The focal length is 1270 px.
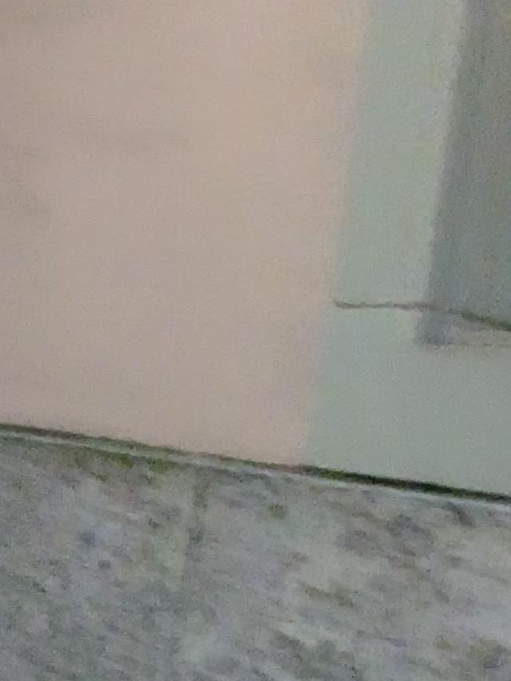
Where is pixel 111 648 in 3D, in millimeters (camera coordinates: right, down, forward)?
(-168, 359, 1480)

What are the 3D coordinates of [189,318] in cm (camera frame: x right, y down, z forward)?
(-8, -3, 152)

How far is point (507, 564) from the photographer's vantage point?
1.09m

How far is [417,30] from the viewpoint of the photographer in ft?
4.32

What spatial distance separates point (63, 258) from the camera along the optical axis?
174 cm

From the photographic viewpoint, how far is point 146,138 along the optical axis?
1.63 meters

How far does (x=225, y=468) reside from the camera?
4.61 feet

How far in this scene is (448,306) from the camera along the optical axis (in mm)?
1252

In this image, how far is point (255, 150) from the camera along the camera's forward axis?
1475 mm

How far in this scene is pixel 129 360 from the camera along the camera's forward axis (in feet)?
5.22

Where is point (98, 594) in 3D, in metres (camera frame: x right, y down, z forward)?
(-0.19, 0.30, 1.51)

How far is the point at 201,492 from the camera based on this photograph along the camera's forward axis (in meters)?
1.41
